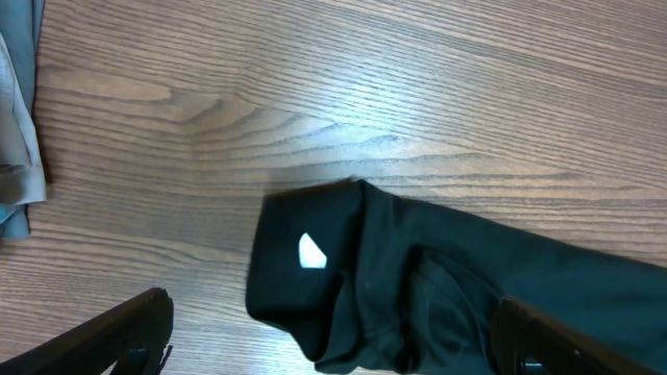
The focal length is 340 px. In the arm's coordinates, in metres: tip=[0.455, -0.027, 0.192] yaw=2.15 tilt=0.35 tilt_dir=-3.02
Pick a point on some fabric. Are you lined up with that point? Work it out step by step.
Fabric: at (390, 310)
Going straight down, the gripper lands at: (298, 194)
Offset right in the image ≈ 0.085 m
Offset up in the image ≈ -0.112 m
Image right, in the arm's axes = (cos(yaw), sin(yaw)) = (cos(2.15), sin(2.15)) = (-0.547, 0.837)
Image up, in the arm's axes = (-sin(yaw), cos(yaw)) = (-0.837, -0.547)
Move = offset right * image right + offset up * image up = 0.085 * (-0.547, 0.837) + (-0.112) * (-0.837, -0.547) = (0.047, 0.132) m
New position = tip + move = (0.455, -0.027) + (0.047, 0.132) = (0.502, 0.105) m
Length of the move = sqrt(0.047^2 + 0.132^2) = 0.140 m
Lined up (within 0.02 m)? 0.140 >= 0.02, so no
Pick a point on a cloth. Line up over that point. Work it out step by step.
Cloth: at (22, 40)
Going straight down, the gripper lands at: (298, 194)
Offset right in the image ≈ -0.195 m
Offset up in the image ≈ 0.115 m
Image right, in the arm's axes = (cos(yaw), sin(yaw)) = (cos(2.15), sin(2.15)) = (-0.547, 0.837)
Image up, in the arm's axes = (-sin(yaw), cos(yaw)) = (-0.837, -0.547)
Move = offset right * image right + offset up * image up = -0.195 * (-0.547, 0.837) + 0.115 * (-0.837, -0.547) = (0.010, -0.226) m
New position = tip + move = (0.455, -0.027) + (0.010, -0.226) = (0.465, -0.253) m
Length of the move = sqrt(0.010^2 + (-0.226)^2) = 0.226 m
Lined up before the move (within 0.02 m)? 0.226 >= 0.02, so no
